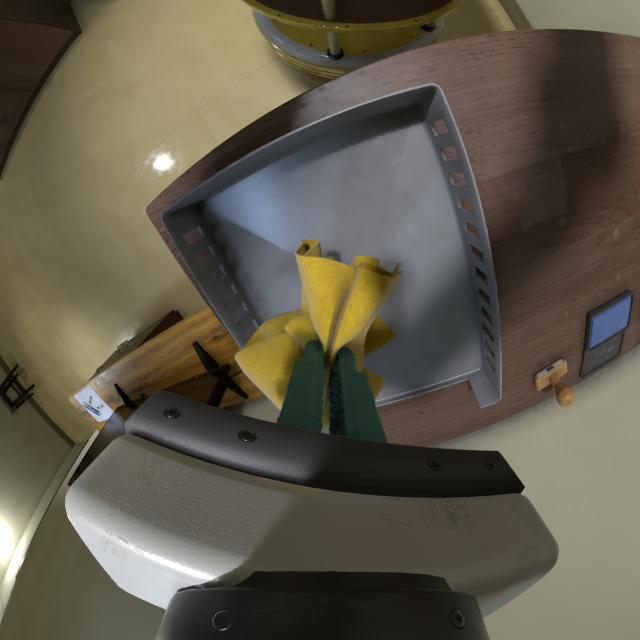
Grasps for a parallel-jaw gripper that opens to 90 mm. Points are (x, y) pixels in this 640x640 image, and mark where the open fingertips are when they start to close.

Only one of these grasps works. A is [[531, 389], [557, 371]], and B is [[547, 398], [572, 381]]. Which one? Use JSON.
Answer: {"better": "B", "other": "misses"}

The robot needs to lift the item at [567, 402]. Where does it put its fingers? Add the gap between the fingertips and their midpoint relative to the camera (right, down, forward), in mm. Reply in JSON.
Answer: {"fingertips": [[548, 394], [570, 384]], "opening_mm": 44, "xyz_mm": [356, 103, 300]}

